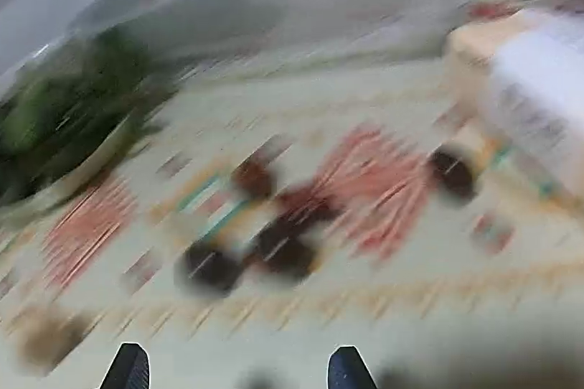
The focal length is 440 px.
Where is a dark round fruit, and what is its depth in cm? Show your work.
Pixel: (208, 265)
Edge pixels: (183, 254), (237, 281)
Apparent span = sqrt((237 - 183)**2 + (281 - 254)**2) = 60 px
Actual span ~ 3.0 cm
Distance = focal length * actual span / apparent span = 440 * 3.0 / 60 = 22.0 cm
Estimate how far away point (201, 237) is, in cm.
24.2
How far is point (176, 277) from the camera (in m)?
0.230
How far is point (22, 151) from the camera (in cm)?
30.1
